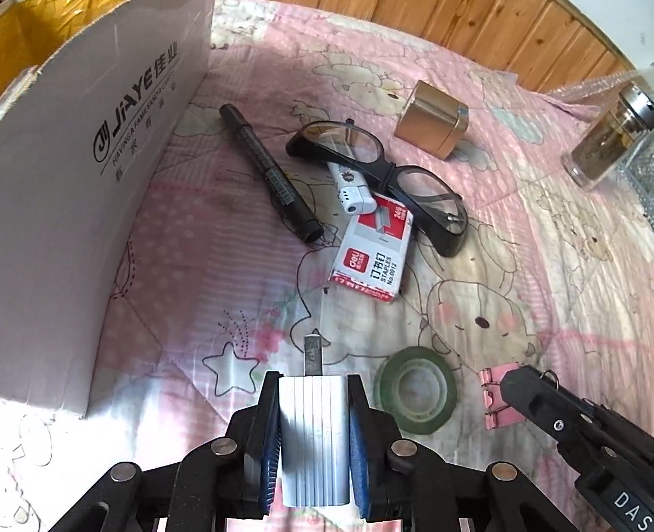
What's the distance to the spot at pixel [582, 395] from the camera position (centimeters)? ~19.7 cm.
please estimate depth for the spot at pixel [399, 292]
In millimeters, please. ~197 mm.
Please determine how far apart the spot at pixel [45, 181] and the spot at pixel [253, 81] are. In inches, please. ~9.5 in.
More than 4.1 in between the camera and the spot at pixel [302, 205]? Yes.
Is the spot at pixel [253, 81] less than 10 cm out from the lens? No.
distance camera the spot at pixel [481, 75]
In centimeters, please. ~45.5 cm.
